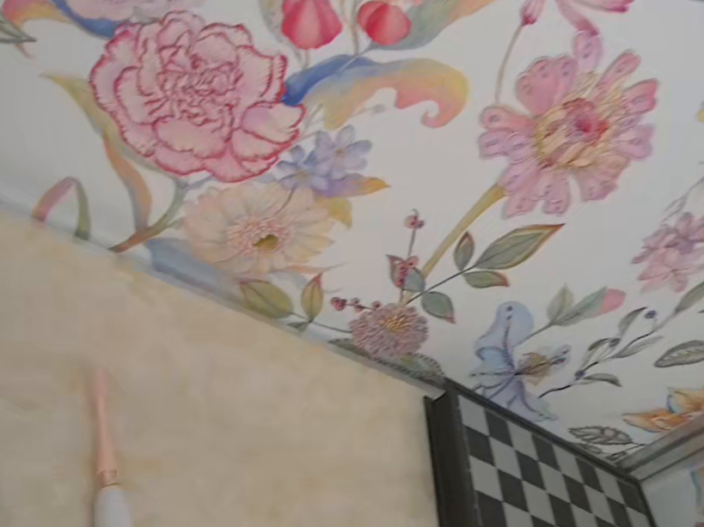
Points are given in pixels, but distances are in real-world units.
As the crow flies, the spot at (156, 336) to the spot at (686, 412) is 70 cm.
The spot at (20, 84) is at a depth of 42 cm.
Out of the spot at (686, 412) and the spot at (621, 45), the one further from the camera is the spot at (686, 412).
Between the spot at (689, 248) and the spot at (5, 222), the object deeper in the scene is the spot at (689, 248).
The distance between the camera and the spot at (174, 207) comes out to 50 cm.
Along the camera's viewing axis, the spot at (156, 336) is 47 cm out.
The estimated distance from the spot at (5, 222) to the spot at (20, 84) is 10 cm.
